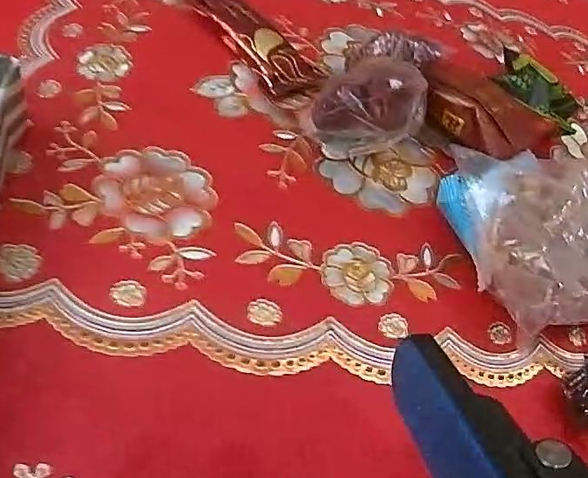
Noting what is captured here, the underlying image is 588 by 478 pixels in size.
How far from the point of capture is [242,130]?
238 millimetres

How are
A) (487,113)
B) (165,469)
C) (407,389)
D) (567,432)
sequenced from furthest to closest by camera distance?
(487,113) → (567,432) → (165,469) → (407,389)

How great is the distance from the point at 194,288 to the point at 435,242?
0.353 ft

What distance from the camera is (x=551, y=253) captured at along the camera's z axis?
190 millimetres

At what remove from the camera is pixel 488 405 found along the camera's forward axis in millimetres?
91

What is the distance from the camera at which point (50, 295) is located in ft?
0.580

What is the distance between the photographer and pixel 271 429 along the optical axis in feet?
0.576

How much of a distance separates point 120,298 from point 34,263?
3.5 centimetres

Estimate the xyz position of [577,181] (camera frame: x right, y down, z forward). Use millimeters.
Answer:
(126, -22, 213)

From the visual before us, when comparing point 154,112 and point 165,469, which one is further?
point 154,112

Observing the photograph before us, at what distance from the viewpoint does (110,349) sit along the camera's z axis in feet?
0.571

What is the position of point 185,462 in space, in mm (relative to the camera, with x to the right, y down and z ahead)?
(-32, 73, 162)

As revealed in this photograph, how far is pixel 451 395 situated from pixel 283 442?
9.4 cm

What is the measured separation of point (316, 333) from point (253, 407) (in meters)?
0.037

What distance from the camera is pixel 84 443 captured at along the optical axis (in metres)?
0.156

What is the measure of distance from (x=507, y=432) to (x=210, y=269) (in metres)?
0.136

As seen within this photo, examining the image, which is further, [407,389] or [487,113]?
[487,113]

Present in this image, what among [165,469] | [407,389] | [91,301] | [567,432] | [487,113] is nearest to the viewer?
[407,389]

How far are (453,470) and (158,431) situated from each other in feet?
0.352

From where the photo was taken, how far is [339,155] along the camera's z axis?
24.4 centimetres

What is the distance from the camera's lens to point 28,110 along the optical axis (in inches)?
8.46

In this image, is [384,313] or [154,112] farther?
[154,112]

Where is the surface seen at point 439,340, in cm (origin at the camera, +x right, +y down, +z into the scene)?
(6.0, 4.1, 20.9)
